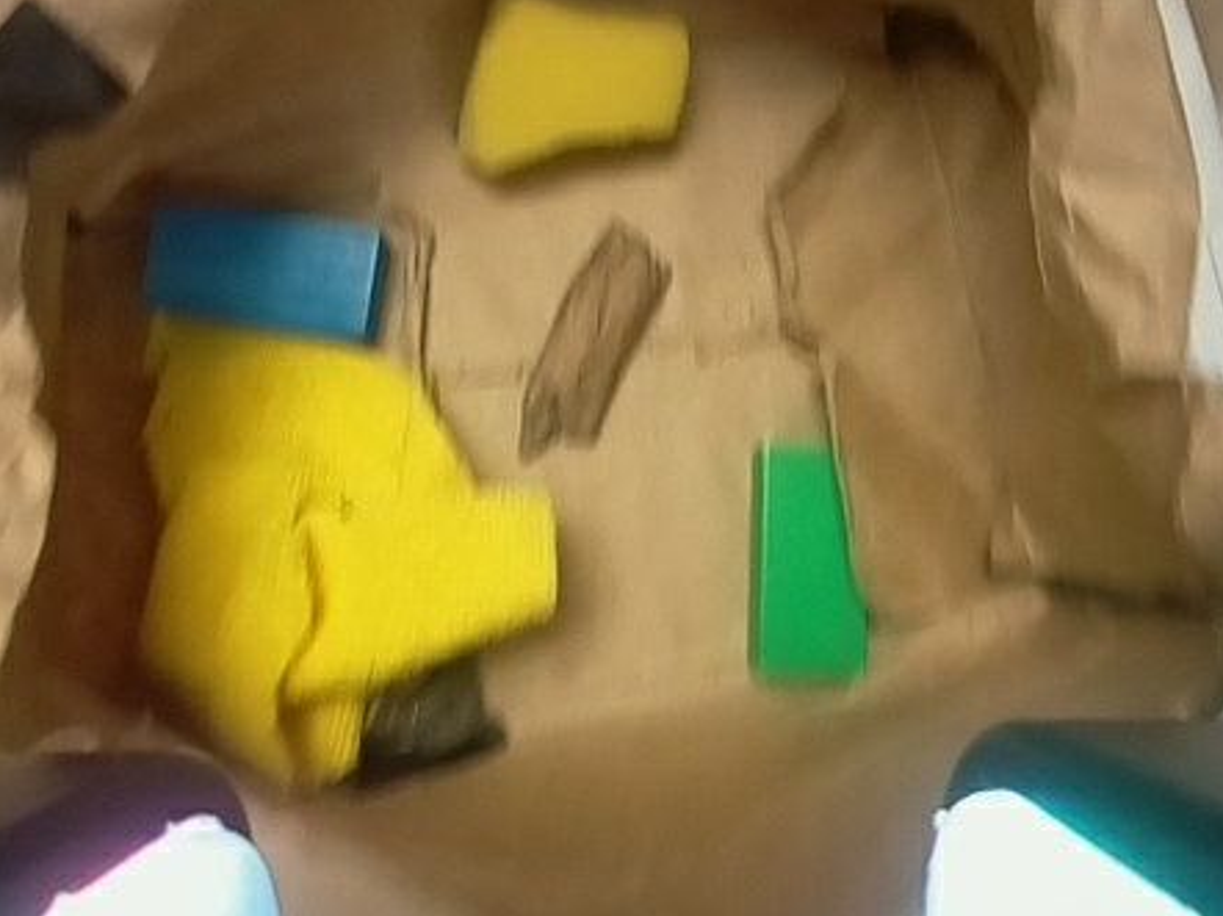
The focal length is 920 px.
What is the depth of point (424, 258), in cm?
25.7
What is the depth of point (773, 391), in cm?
25.7
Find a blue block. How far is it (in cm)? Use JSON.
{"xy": [267, 269], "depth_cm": 24.3}
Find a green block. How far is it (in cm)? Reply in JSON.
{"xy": [806, 557], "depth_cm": 24.3}
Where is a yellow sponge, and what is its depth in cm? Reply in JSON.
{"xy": [568, 81], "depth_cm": 23.0}
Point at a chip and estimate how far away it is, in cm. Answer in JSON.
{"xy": [590, 336], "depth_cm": 25.0}
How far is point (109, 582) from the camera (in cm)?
23.5
